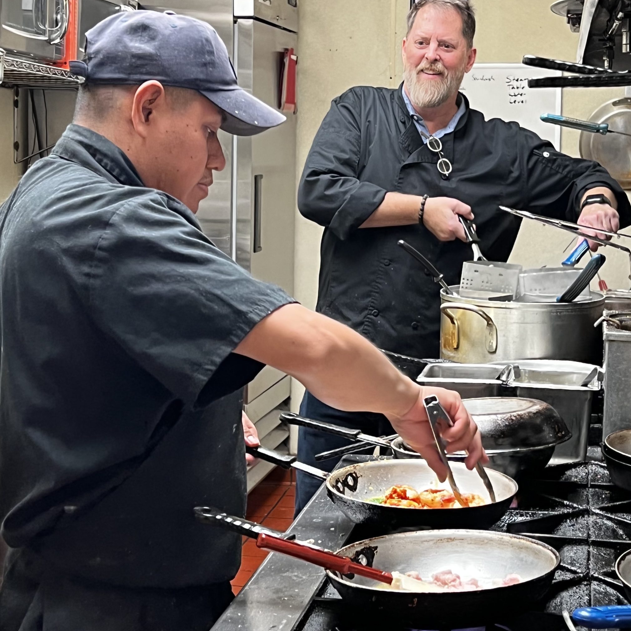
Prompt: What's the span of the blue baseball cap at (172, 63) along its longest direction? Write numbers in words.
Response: one foot

